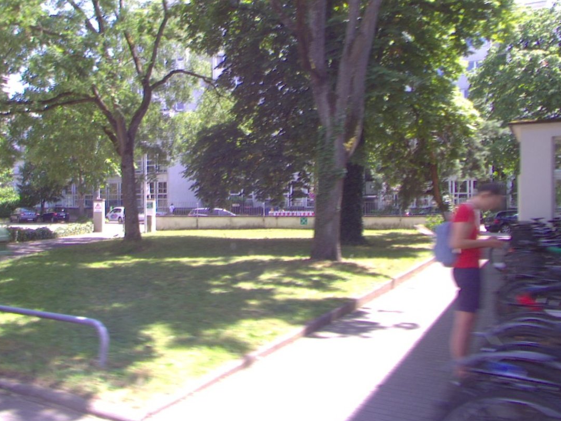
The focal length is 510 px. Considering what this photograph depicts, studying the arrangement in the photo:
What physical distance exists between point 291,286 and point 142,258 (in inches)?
221

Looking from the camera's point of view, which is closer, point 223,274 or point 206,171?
point 223,274

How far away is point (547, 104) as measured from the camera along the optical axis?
118 feet

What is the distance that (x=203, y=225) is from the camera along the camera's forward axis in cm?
2936

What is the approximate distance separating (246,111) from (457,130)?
32.1 ft

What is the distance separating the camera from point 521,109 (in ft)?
107

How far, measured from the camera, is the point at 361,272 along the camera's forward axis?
10.3m

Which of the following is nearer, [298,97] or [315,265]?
[315,265]

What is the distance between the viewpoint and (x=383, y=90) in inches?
574

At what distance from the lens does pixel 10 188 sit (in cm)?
6928

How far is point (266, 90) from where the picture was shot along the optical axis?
59.5 feet

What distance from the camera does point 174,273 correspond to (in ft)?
32.7

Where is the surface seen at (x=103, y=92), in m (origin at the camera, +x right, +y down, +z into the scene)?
(-6.32, -4.06, 17.69)

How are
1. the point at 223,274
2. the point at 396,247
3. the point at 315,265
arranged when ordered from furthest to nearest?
the point at 396,247, the point at 315,265, the point at 223,274

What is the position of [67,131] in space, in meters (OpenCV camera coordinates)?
(-7.69, -2.74, 17.71)

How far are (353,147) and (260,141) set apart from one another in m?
7.77

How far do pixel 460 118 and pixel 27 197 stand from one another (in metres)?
47.0

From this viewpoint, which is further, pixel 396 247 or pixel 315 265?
pixel 396 247

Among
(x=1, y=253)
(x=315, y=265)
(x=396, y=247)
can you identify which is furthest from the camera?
(x=396, y=247)

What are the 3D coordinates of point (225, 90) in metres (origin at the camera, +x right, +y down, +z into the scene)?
(-2.14, -4.47, 19.65)

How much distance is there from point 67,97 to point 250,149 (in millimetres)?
6644

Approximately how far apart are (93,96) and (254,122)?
6.39m

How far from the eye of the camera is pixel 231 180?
63.1ft
